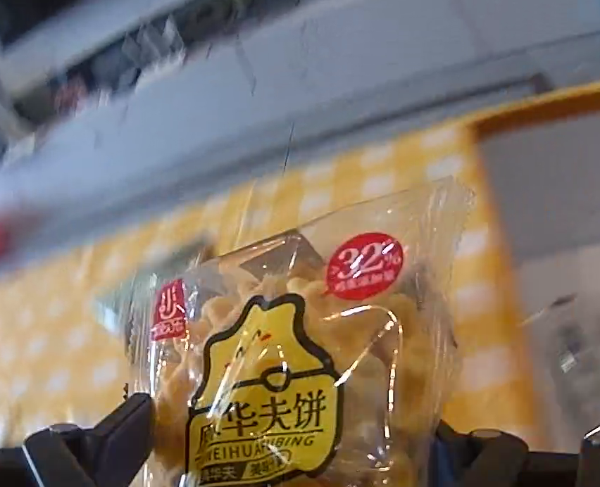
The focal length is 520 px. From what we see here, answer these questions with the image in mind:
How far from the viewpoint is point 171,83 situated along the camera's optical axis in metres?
1.621

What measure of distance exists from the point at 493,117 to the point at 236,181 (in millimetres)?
1263

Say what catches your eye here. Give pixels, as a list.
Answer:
- yellow label (286, 369)

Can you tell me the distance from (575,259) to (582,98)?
107mm

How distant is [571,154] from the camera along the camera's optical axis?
0.276m

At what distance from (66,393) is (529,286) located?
1.252ft

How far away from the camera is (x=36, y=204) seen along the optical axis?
1976 millimetres

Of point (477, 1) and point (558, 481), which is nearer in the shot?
point (558, 481)

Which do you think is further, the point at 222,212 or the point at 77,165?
the point at 77,165

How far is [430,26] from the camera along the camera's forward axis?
4.693 ft

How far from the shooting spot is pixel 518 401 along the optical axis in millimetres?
257

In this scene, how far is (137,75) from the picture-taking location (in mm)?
1744

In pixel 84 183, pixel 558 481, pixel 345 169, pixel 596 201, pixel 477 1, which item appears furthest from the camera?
pixel 84 183

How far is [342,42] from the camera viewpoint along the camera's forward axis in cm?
149.6

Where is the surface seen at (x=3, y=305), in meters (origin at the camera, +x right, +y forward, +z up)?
(-0.391, 0.618, -0.077)

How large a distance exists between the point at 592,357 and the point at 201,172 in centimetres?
148.7

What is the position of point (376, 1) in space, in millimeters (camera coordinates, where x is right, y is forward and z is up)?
(223, 1406, 699)

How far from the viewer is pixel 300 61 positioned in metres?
1.546
